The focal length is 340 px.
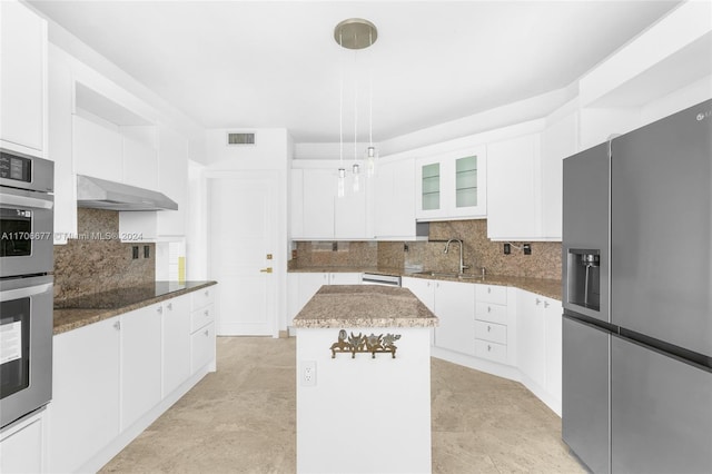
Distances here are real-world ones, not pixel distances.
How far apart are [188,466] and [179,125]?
331cm

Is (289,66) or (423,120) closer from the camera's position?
(289,66)

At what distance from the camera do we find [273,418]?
98.6 inches

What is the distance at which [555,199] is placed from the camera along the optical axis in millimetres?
2914

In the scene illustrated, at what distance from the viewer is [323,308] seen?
1925mm

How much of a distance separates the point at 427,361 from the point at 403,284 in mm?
2409

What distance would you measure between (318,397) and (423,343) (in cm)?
59

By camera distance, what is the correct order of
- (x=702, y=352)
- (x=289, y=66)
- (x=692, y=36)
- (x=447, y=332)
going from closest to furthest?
(x=702, y=352) → (x=692, y=36) → (x=289, y=66) → (x=447, y=332)

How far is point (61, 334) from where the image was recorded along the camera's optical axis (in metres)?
1.67

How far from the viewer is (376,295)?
2.27 metres

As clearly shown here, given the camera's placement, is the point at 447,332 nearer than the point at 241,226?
Yes

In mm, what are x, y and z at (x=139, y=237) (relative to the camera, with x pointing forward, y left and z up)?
(2965, 1875, -5)

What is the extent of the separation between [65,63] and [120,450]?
235cm

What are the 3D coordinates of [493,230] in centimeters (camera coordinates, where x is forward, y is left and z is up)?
(351, -141, 6)

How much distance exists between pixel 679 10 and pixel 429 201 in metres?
2.65

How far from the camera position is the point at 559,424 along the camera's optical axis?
2402mm

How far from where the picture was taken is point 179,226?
10.6 feet

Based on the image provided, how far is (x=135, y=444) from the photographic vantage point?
2203 mm

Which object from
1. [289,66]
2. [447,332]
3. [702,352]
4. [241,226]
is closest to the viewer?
[702,352]

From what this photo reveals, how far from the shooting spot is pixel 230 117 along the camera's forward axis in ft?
13.4

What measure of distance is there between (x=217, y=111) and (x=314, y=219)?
5.85 ft

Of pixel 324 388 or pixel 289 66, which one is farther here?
pixel 289 66

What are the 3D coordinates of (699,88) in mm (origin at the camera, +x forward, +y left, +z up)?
(1993, -1999, 865)
